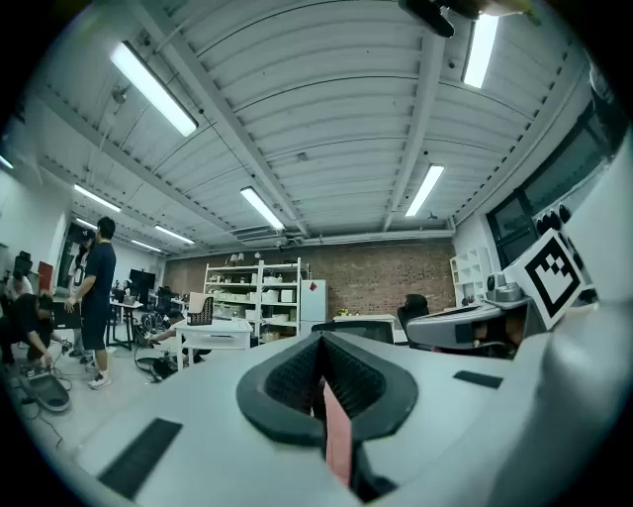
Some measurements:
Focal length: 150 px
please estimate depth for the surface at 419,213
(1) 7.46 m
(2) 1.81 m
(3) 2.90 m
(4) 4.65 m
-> (3) 2.90 m
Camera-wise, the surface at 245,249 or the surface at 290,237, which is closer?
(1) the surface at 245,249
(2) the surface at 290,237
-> (2) the surface at 290,237
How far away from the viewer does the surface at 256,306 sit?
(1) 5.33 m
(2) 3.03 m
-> (2) 3.03 m
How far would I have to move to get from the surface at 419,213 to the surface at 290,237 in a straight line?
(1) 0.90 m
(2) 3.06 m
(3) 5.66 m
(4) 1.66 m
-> (2) 3.06 m
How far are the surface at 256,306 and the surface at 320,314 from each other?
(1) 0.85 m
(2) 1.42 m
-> (2) 1.42 m
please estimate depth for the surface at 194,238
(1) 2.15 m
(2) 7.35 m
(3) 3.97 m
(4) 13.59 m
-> (3) 3.97 m
